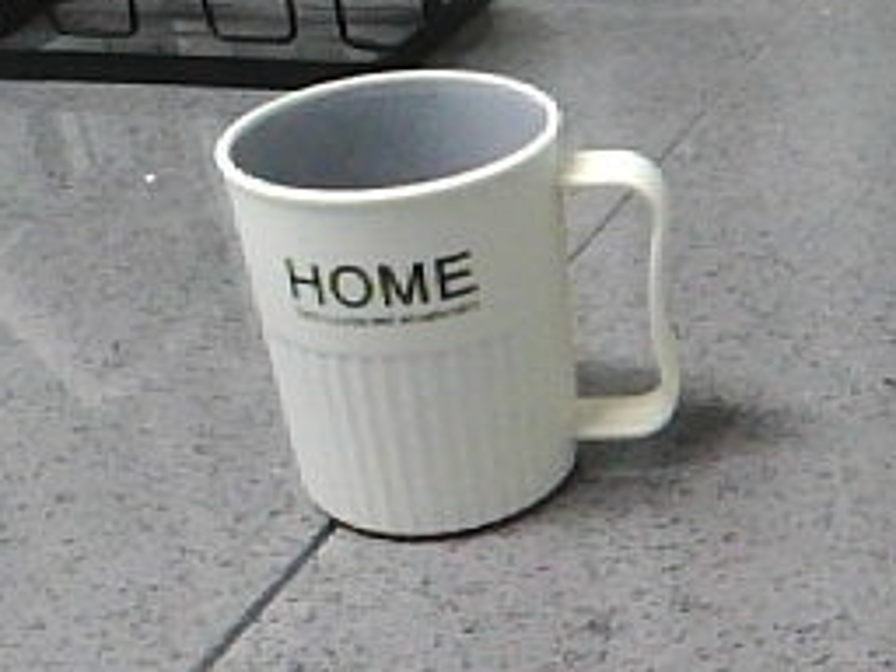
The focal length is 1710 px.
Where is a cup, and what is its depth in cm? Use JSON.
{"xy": [397, 197], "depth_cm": 37.1}
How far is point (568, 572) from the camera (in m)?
0.42
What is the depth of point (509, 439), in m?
0.42
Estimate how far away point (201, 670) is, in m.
0.40
